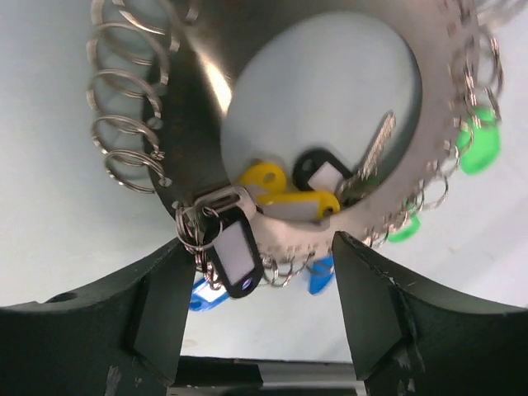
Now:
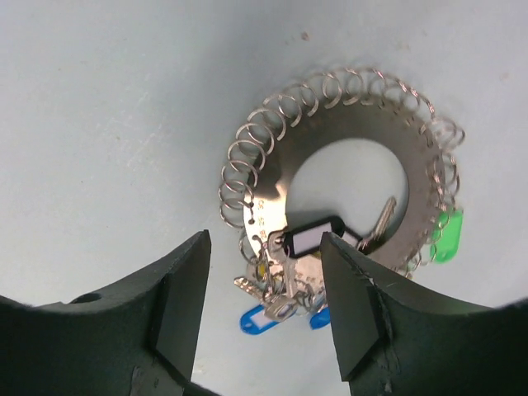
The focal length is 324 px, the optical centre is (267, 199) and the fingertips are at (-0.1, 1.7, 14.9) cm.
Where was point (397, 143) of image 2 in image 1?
[408, 19]
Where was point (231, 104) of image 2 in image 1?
out of view
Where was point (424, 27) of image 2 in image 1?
out of view
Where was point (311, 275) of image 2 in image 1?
[293, 244]
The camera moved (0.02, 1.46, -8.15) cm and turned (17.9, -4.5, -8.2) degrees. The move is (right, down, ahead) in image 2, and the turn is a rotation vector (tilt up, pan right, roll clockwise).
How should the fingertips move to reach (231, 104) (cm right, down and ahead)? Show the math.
Match in image 1: out of view, so can't triangulate
Depth by eye ≈ 18.7 cm
Right of the camera = (x − centre x) × depth / focal length = (231 − 267) × 18.7 / 324 = -2.1 cm
Down from the camera = (y − centre y) × depth / focal length = (104 − 199) × 18.7 / 324 = -5.5 cm
Offset = (right, down, depth) − fingertips = (-2.1, -5.5, 18.7) − (-0.1, 1.7, 14.9) = (-2.0, -7.2, 3.8) cm
If I closed now, would that point be between the fingertips? no
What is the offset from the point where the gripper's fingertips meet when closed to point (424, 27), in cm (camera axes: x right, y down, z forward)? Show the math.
Match in image 1: out of view, so can't triangulate
Depth by eye ≈ 18.9 cm
Right of the camera ≈ 9.3 cm
Down from the camera ≈ -10.2 cm
Offset = (right, down, depth) − fingertips = (9.3, -10.2, 18.9) − (-0.1, 1.7, 14.9) = (9.4, -11.9, 4.0) cm
If I closed now, would that point be between the fingertips? no
